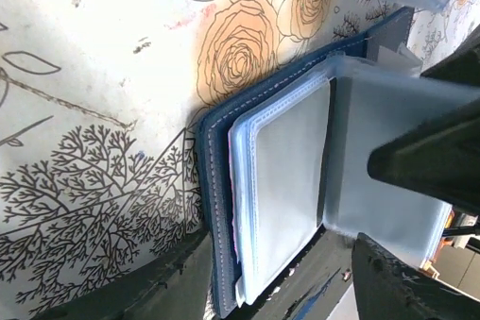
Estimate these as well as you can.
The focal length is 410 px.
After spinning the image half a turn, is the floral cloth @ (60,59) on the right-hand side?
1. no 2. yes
2. yes
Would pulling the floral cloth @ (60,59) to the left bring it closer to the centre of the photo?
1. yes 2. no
2. no
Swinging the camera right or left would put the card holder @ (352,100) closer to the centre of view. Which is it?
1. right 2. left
1. right
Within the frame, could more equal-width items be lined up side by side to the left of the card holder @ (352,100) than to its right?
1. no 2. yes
2. yes
